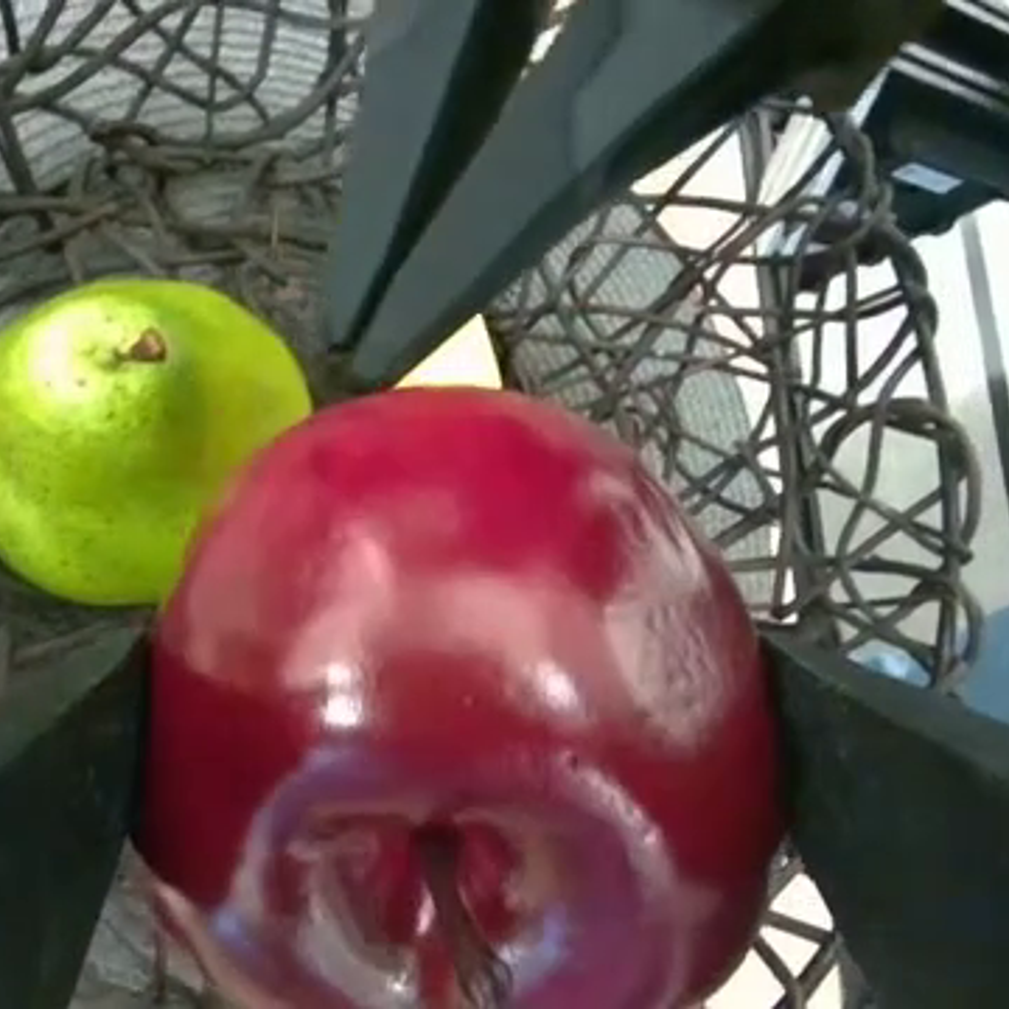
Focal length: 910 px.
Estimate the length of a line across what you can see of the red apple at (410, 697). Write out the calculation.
Actual span ~ 6.3 cm
Edges: (152, 697), (769, 697)
Apparent span = 769 - 152 = 617 px
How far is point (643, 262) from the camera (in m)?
0.318
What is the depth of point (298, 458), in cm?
9.4
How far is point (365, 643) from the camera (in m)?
0.082
